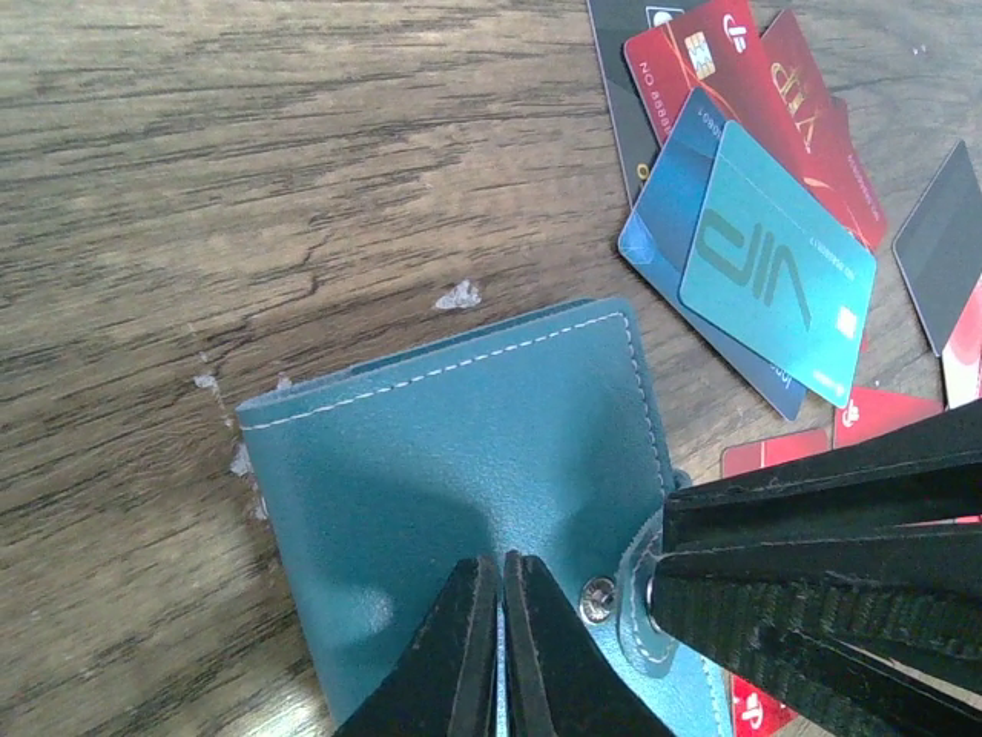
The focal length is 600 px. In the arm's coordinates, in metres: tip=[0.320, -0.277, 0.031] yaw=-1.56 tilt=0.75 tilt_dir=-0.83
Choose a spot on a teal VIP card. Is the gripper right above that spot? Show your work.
Teal VIP card: at (775, 275)
Going straight down, the gripper lands at: (488, 586)
Error right in the image ≈ 0.108 m
Error up in the image ≈ 0.064 m
Image right, in the arm's axes = (cos(yaw), sin(yaw)) = (cos(-1.56), sin(-1.56)) = (0.011, -1.000)
Image up, in the arm's axes = (-sin(yaw), cos(yaw)) = (1.000, 0.011)
Move = error right * image right + error up * image up = 0.108 * (0.011, -1.000) + 0.064 * (1.000, 0.011) = (0.065, -0.107) m
New position = tip + move = (0.320, -0.277) + (0.065, -0.107) = (0.385, -0.384) m
Length of the move = sqrt(0.065^2 + (-0.107)^2) = 0.125 m
Lined up (within 0.02 m)? 0.125 >= 0.02, so no
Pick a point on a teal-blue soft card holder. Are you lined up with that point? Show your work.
Teal-blue soft card holder: at (499, 438)
Going straight down, the gripper lands at: (488, 586)
Error right in the image ≈ 0.002 m
Error up in the image ≈ 0.024 m
Image right, in the arm's axes = (cos(yaw), sin(yaw)) = (cos(-1.56), sin(-1.56)) = (0.011, -1.000)
Image up, in the arm's axes = (-sin(yaw), cos(yaw)) = (1.000, 0.011)
Move = error right * image right + error up * image up = 0.002 * (0.011, -1.000) + 0.024 * (1.000, 0.011) = (0.024, -0.002) m
New position = tip + move = (0.320, -0.277) + (0.024, -0.002) = (0.344, -0.279) m
Length of the move = sqrt(0.024^2 + (-0.002)^2) = 0.024 m
Lined up (within 0.02 m)? 0.024 >= 0.02, so no
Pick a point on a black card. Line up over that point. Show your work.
Black card: at (936, 246)
Going straight down, the gripper lands at: (488, 586)
Error right in the image ≈ 0.227 m
Error up in the image ≈ 0.089 m
Image right, in the arm's axes = (cos(yaw), sin(yaw)) = (cos(-1.56), sin(-1.56)) = (0.011, -1.000)
Image up, in the arm's axes = (-sin(yaw), cos(yaw)) = (1.000, 0.011)
Move = error right * image right + error up * image up = 0.227 * (0.011, -1.000) + 0.089 * (1.000, 0.011) = (0.091, -0.226) m
New position = tip + move = (0.320, -0.277) + (0.091, -0.226) = (0.411, -0.503) m
Length of the move = sqrt(0.091^2 + (-0.226)^2) = 0.244 m
Already lined up (within 0.02 m)? 0.244 >= 0.02, so no
